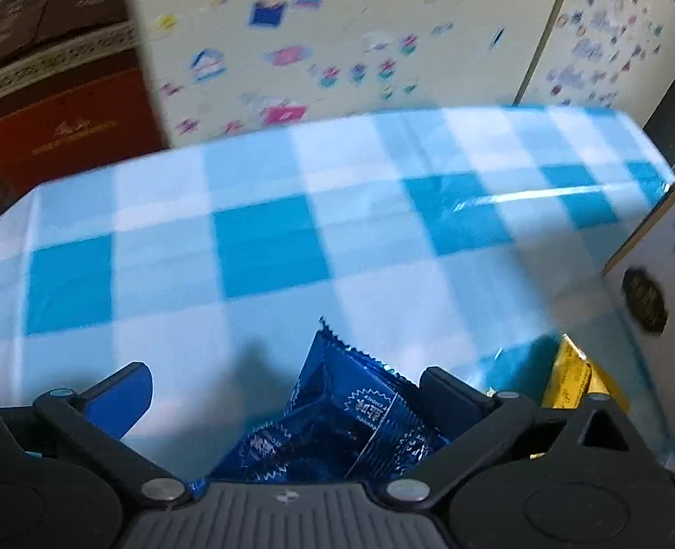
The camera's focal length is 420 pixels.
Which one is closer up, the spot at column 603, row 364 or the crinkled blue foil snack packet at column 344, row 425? the crinkled blue foil snack packet at column 344, row 425
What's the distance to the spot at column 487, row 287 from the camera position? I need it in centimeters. 20.8 cm
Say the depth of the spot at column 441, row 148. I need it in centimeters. 25.4 cm
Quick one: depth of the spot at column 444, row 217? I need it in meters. 0.227 m
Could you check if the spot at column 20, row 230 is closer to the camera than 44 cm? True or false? true
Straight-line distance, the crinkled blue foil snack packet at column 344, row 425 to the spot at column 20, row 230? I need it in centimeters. 21.7 cm
